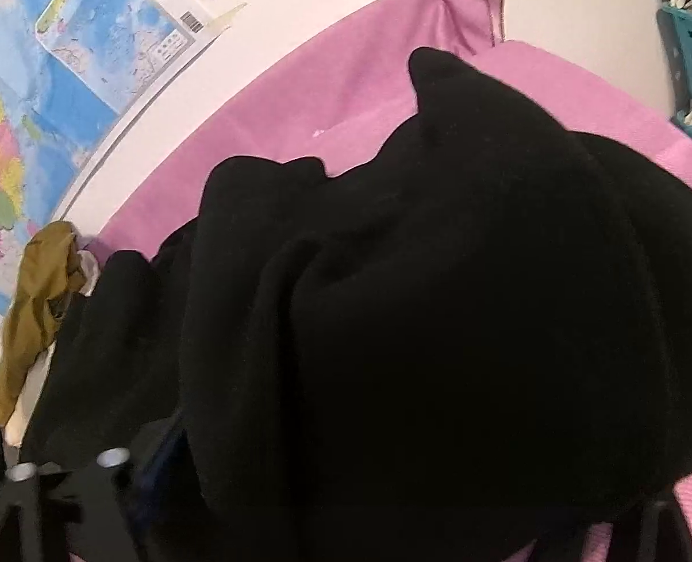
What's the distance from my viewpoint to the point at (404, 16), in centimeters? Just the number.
30.0

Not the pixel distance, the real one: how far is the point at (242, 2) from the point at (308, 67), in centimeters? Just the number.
11.1

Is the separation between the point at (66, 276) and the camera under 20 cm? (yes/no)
No

